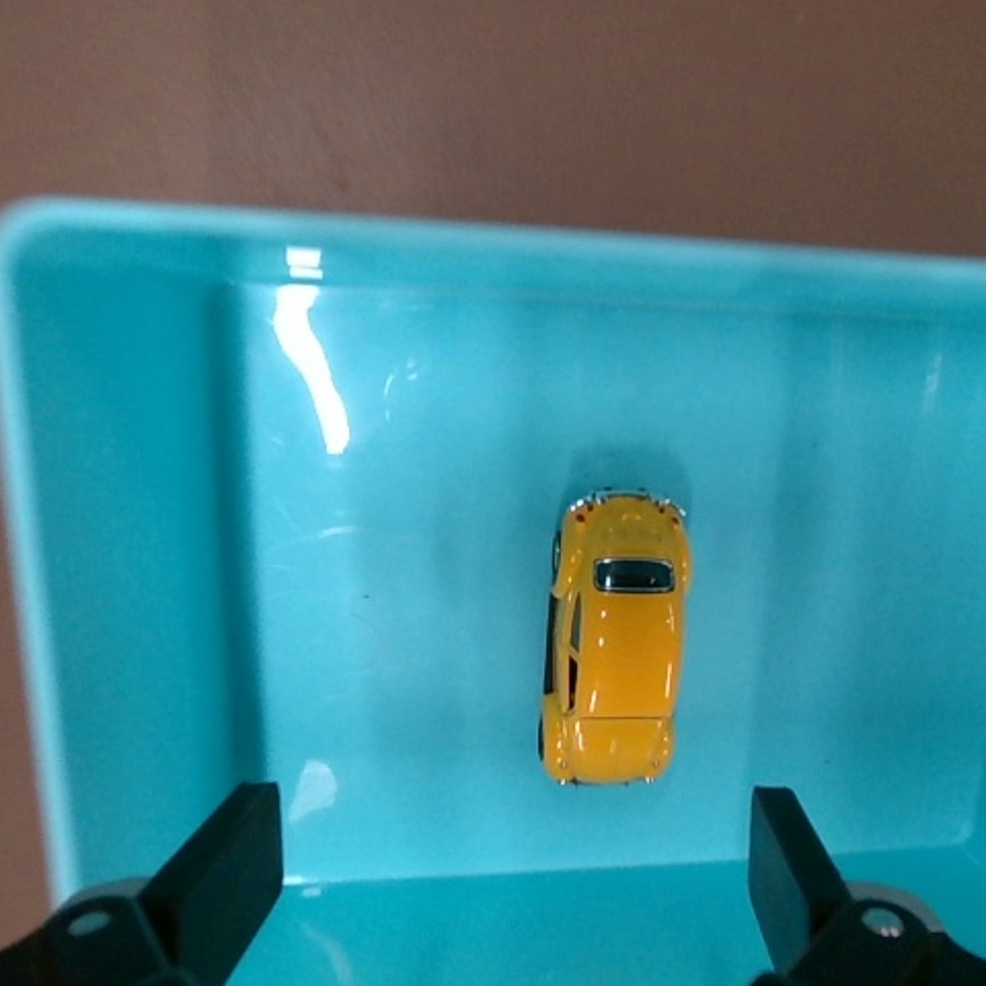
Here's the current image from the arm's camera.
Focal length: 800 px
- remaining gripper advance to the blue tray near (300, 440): 3.9 inches
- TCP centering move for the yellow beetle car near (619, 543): Right by 1.0 inches, then up by 1.6 inches
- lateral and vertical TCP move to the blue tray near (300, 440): Left by 3.0 inches, then up by 2.9 inches
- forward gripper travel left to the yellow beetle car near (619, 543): 3.6 inches
